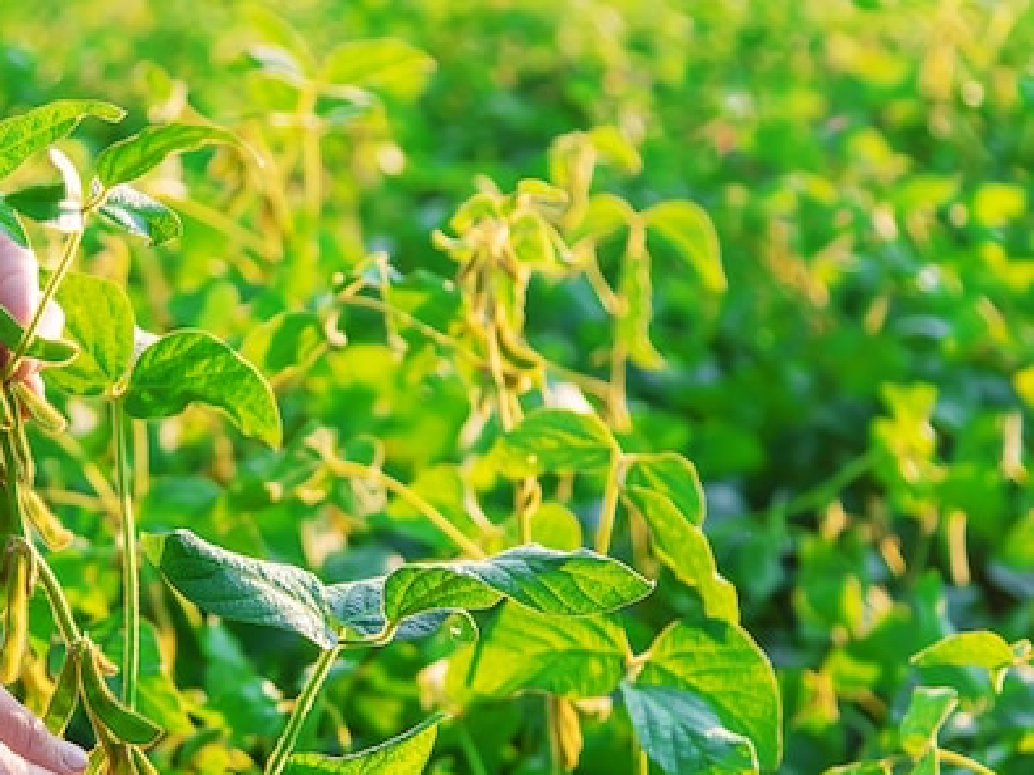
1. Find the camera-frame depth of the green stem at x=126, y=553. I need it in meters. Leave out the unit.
1.25
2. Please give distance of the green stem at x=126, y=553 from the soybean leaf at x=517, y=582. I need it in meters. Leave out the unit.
0.16
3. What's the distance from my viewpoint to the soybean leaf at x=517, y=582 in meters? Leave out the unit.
1.17
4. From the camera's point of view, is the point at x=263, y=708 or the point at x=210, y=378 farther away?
point at x=263, y=708
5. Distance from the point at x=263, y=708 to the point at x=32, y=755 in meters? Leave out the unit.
0.32
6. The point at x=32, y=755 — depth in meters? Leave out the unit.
1.16
